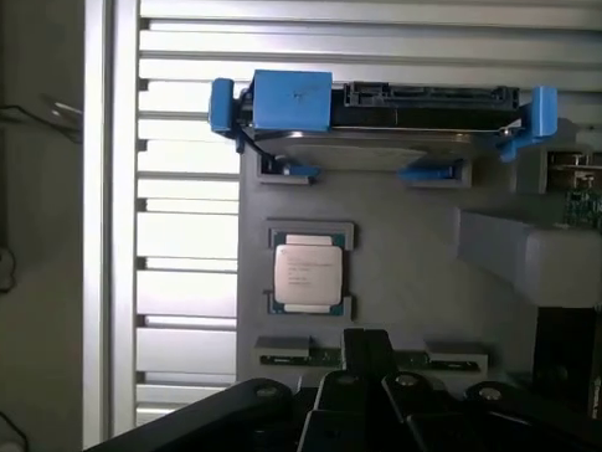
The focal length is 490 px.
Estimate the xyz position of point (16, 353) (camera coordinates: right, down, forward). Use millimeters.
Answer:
(-699, 313, 1236)

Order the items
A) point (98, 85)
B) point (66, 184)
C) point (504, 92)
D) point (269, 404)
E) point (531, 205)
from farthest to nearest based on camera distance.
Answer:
point (66, 184), point (98, 85), point (531, 205), point (504, 92), point (269, 404)

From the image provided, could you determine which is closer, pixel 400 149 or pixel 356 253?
pixel 400 149

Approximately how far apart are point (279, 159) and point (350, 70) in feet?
0.292

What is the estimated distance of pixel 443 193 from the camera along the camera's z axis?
0.313 metres

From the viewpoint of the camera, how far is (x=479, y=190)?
311 millimetres

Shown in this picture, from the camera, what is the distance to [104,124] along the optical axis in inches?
12.98

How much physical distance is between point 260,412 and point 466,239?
0.229 m

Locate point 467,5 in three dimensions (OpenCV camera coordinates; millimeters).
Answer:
(108, -144, 307)

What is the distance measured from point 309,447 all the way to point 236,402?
0.086ft

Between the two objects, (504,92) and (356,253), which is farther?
(356,253)

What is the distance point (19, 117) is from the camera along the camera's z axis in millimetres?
557

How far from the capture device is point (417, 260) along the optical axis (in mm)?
318

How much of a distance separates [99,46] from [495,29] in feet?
0.856

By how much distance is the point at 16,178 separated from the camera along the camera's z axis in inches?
46.93

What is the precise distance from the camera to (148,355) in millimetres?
342

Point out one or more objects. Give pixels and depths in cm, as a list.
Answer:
- grey block (535, 253): 18.0 cm
- cpu (307, 275): 31.1 cm
- upright silver hard drive (380, 109): 16.7 cm

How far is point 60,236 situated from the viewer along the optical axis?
119.7 cm
